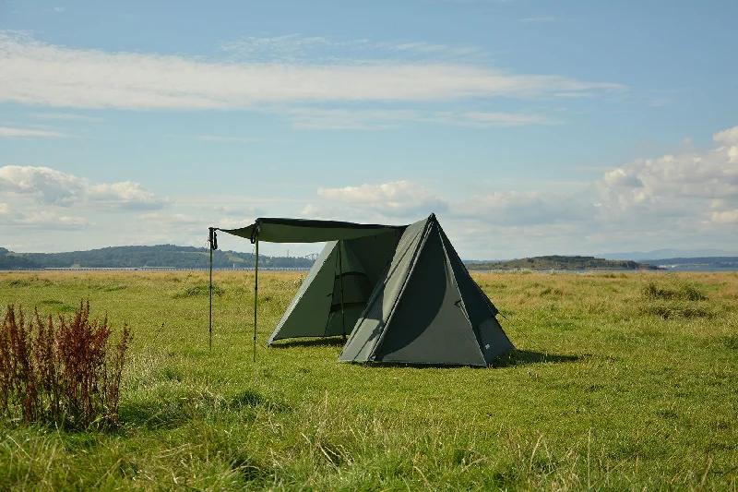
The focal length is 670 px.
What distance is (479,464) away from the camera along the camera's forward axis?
571 cm

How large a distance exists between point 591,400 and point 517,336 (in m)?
6.32

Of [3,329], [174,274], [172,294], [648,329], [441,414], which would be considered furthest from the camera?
[174,274]

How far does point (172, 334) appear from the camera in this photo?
1620 cm

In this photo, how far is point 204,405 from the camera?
7250 mm

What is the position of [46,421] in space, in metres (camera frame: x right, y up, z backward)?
(-3.06, -1.67, -6.39)

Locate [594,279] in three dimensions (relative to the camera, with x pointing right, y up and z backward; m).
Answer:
(14.12, -2.08, -42.09)

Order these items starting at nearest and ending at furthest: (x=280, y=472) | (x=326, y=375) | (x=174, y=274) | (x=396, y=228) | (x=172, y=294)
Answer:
(x=280, y=472)
(x=326, y=375)
(x=396, y=228)
(x=172, y=294)
(x=174, y=274)

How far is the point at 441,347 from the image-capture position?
11938mm

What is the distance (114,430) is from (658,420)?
629cm

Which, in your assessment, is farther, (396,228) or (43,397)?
(396,228)

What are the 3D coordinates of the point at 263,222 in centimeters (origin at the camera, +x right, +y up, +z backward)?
(-192, 44, -1220)

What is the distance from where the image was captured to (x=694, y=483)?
5.37 m

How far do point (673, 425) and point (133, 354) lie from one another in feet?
29.5

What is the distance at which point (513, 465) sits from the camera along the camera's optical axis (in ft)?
18.3

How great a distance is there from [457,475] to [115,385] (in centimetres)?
347

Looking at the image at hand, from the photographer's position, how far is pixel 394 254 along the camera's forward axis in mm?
13148

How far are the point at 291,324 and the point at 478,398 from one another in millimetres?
6571

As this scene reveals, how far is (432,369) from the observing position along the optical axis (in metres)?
11.6

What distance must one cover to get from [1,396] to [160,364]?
14.9 feet

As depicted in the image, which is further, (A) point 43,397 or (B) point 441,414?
(B) point 441,414

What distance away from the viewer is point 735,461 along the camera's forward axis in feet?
21.9

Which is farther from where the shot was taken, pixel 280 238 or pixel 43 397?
pixel 280 238
